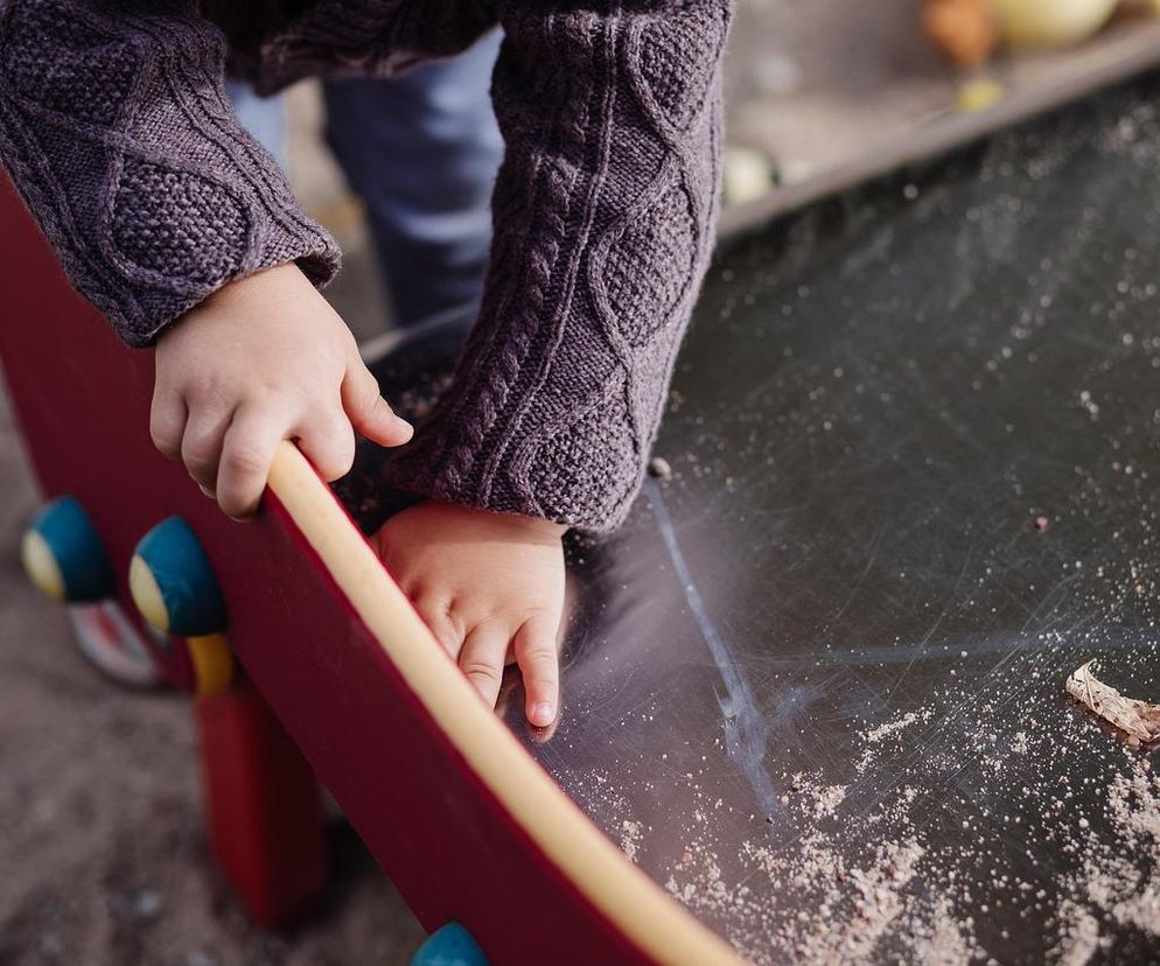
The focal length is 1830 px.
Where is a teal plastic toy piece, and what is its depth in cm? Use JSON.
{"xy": [176, 582], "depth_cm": 54.0}
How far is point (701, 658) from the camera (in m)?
0.551
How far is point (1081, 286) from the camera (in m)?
0.709
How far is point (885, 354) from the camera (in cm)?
67.4
